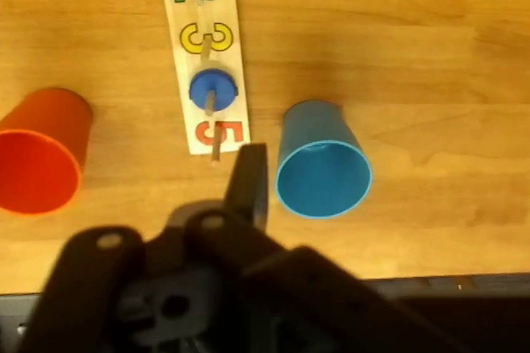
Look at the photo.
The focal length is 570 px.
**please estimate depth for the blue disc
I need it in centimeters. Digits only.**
46.4

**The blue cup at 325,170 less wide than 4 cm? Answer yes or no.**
No.

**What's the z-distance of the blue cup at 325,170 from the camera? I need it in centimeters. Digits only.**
49.8

